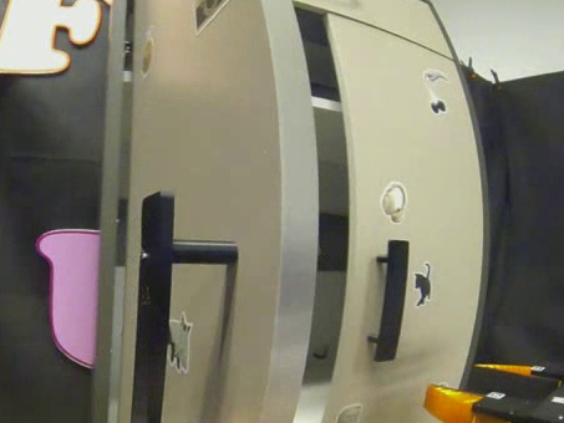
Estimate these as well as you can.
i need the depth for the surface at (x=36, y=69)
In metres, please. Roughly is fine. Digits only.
0.56

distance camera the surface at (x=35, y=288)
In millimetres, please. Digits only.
545

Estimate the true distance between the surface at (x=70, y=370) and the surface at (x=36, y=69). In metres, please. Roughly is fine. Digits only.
0.62

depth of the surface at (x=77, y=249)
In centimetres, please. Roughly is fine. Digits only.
59

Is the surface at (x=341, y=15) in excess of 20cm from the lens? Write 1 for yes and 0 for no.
1

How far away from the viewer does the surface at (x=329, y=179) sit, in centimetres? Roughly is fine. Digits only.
78

